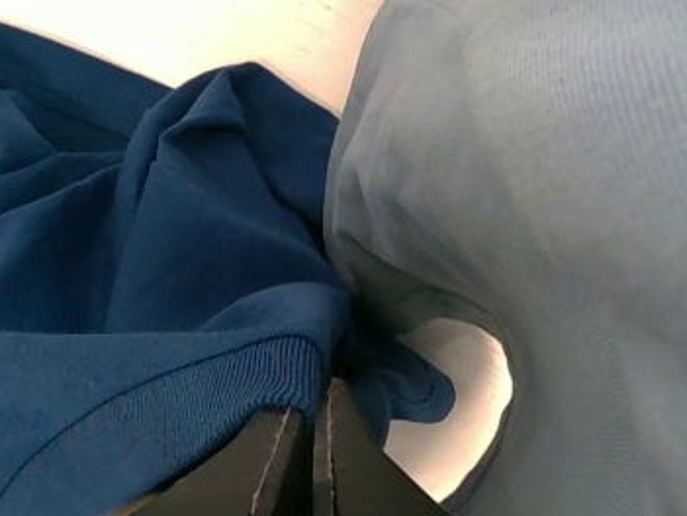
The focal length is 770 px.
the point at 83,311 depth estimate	24.7 centimetres
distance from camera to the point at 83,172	28.5 centimetres
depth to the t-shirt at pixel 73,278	25.1 centimetres
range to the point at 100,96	30.8 centimetres
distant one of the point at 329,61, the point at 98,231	The point at 329,61
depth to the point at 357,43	30.9 centimetres
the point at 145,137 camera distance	27.9 centimetres
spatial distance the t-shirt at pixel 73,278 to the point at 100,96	9.1 centimetres
